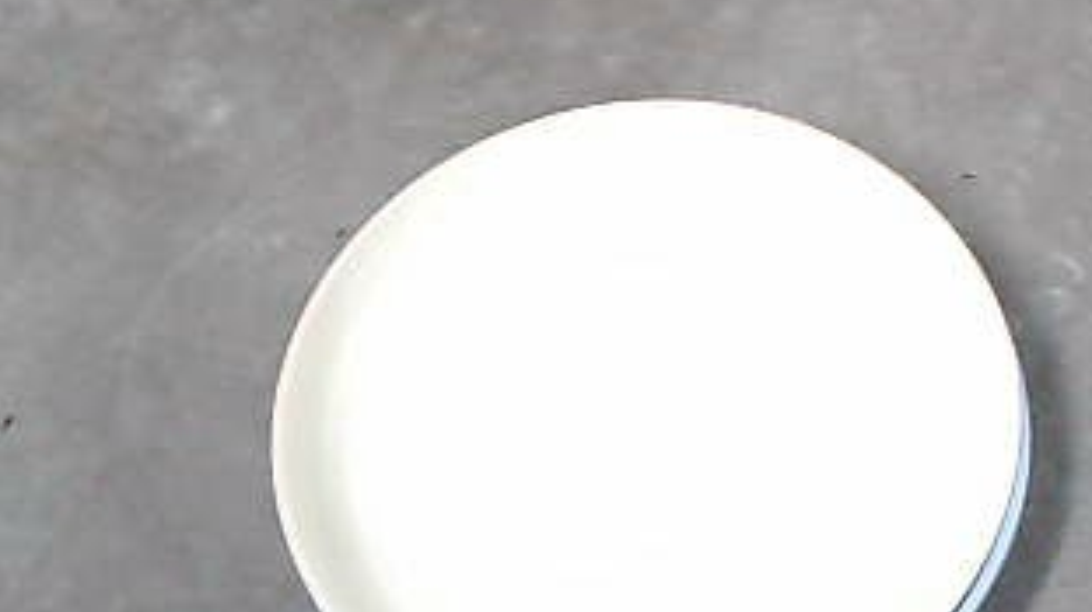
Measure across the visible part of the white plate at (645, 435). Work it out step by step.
Physical span ≈ 20.4 cm
Edge pixels: (296, 562), (1006, 325)
Apparent span = √((1006 - 296)² + (562 - 325)²) = 749 px
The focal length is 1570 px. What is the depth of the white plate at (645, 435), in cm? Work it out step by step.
Distance from the camera = focal length × physical span / apparent span = 1570 × 20.4 / 749 = 42.8 cm
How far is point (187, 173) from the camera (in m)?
0.548
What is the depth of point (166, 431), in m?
0.488
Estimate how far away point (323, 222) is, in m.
0.526
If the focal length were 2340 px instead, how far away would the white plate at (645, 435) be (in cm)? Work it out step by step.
Distance from the camera = focal length × physical span / apparent span = 2340 × 20.4 / 749 = 63.7 cm
